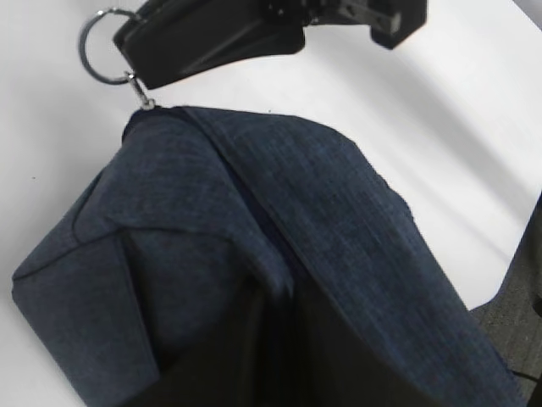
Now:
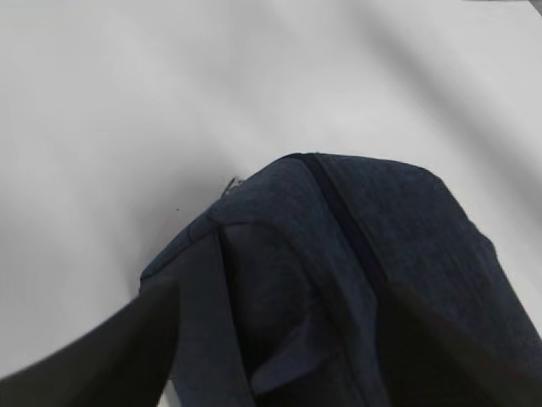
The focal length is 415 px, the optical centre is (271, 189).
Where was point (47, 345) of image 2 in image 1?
out of view
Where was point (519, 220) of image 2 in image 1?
[413, 126]
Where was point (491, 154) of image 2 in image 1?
[380, 64]
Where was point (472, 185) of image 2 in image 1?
[363, 99]
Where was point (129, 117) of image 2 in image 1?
out of view
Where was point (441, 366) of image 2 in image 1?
on the gripper
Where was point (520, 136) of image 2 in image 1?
[408, 40]
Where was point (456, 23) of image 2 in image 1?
out of view
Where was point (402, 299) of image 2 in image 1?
on the gripper
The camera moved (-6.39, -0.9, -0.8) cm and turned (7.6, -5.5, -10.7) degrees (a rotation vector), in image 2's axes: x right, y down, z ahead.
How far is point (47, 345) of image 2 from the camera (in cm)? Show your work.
Same point in image 1: out of view, so can't triangulate
Depth ≈ 28.2 cm
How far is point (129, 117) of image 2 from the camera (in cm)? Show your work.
Same point in image 1: out of view, so can't triangulate
Depth ≈ 35.9 cm
